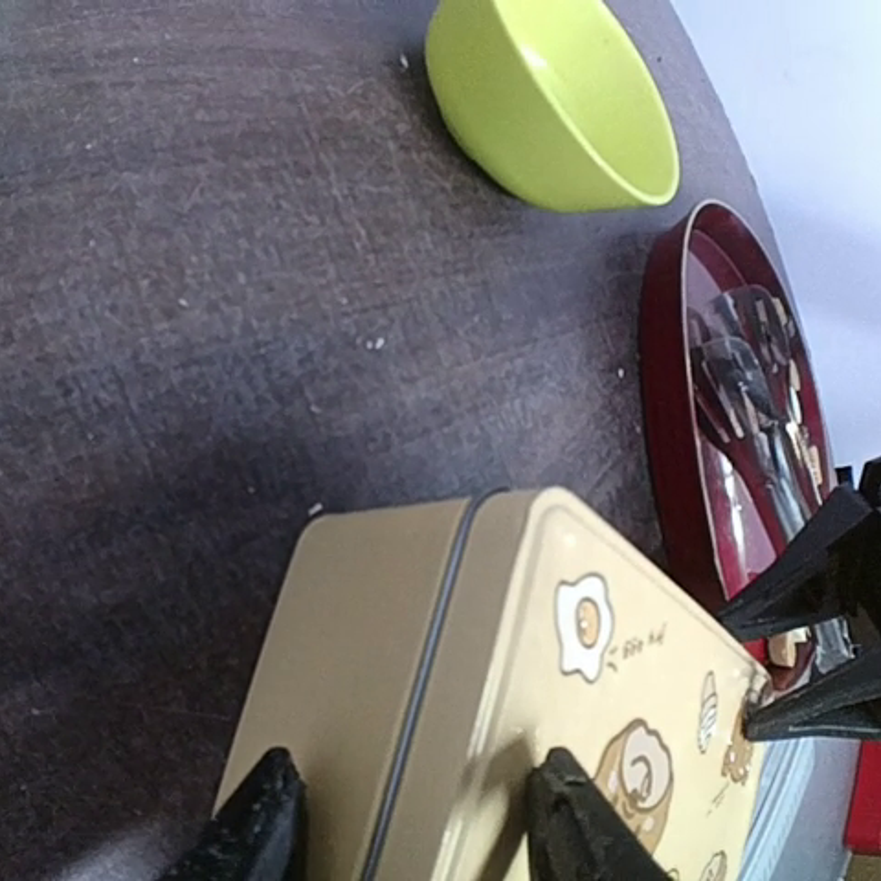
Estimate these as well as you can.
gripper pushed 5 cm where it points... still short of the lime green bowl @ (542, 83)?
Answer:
yes
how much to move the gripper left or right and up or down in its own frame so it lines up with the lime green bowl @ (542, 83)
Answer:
3.4 cm to the right / 12.0 cm up
